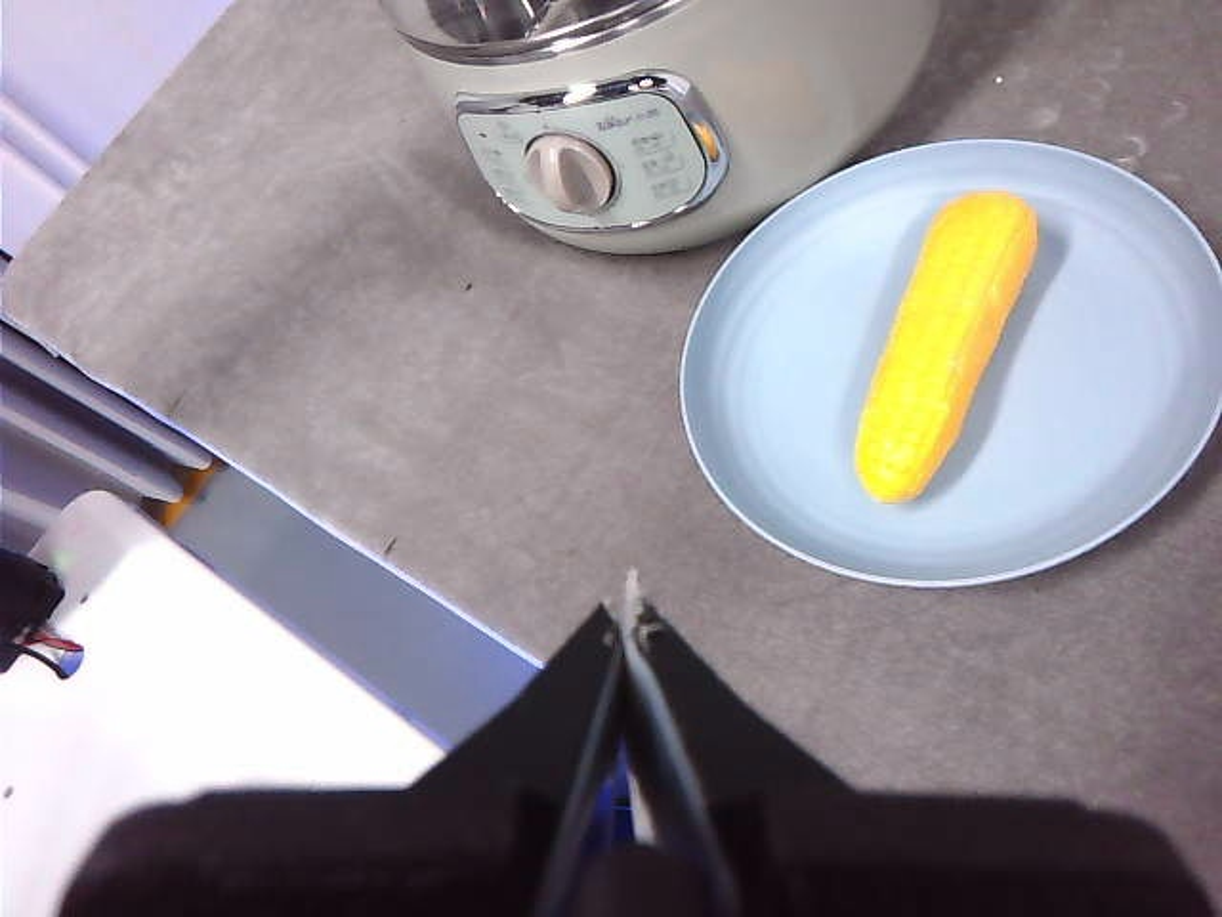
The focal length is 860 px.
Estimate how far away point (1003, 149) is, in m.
0.36
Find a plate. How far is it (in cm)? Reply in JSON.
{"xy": [1096, 402], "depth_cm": 31.5}
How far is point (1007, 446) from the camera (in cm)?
32.1
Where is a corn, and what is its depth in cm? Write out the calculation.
Pixel: (978, 253)
Opposite edges: (878, 500), (1001, 191)
Size in the image = √((1001 − 878)² + (500 − 191)²) = 333 px
Actual size ≈ 13.0 cm
Distance = focal length × actual size ÷ size in the image = 860 × 13.0 ÷ 333 = 33.6 cm
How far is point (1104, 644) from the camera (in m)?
0.28
